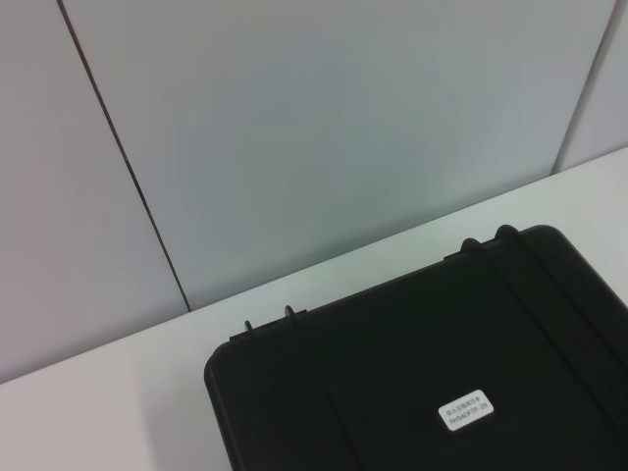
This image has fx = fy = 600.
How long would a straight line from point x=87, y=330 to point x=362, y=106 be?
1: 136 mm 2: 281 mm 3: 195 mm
2
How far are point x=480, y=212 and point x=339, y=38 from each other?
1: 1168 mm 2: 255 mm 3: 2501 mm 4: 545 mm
2
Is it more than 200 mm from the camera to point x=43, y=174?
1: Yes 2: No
1
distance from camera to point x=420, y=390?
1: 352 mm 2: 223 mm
1
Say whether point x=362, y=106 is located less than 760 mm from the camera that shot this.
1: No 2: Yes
2
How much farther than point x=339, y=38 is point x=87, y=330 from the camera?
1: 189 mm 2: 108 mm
2
